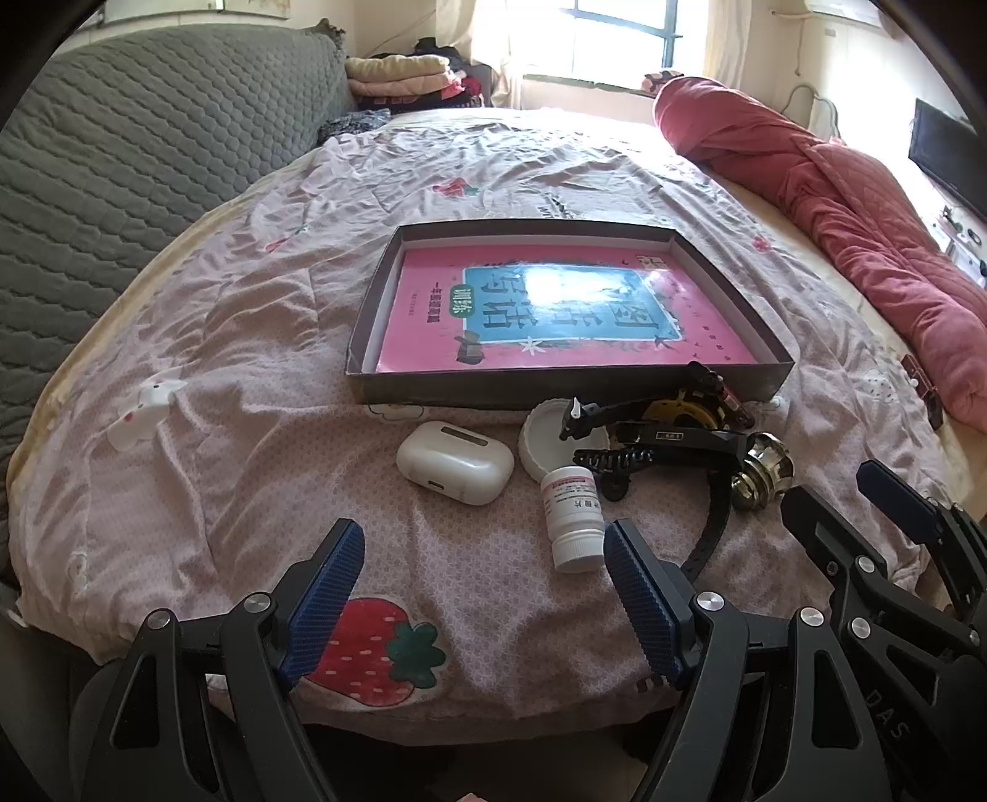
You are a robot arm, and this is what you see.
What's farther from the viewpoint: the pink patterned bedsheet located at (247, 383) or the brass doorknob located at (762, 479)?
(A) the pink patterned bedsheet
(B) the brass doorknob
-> A
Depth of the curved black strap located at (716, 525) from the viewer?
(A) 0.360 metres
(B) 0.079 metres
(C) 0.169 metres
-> C
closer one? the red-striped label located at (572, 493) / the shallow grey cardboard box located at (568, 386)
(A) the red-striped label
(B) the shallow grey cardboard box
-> A
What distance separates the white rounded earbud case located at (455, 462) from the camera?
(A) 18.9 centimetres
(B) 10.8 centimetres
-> A
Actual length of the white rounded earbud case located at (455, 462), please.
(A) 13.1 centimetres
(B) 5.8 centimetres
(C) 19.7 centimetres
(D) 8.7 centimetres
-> B
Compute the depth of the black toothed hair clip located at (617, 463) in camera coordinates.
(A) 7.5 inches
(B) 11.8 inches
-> A
